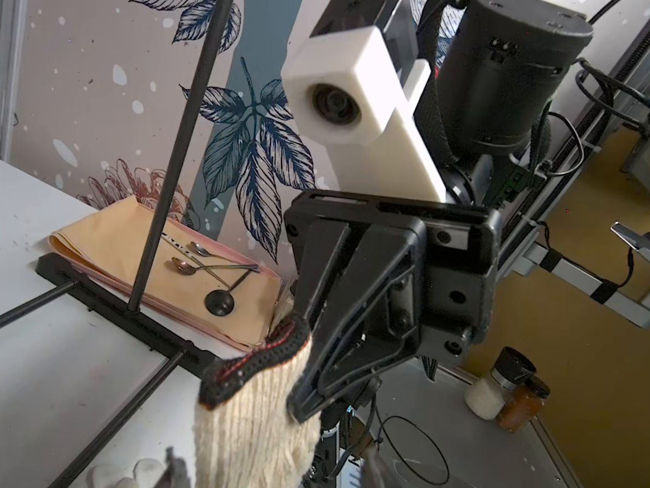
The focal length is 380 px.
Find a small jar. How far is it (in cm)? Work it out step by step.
Position in the image: (521, 408)
Endpoints: (507, 430), (541, 380)
Apparent span = √((541 − 507)² + (430 − 380)²) = 60 px
Physical span ≈ 11.1 cm
Depth = focal length × physical span ÷ apparent span = 380 × 11.1 ÷ 60 = 70.3 cm
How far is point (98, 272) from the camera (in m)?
0.57
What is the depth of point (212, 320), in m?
0.62
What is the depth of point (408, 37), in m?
0.14
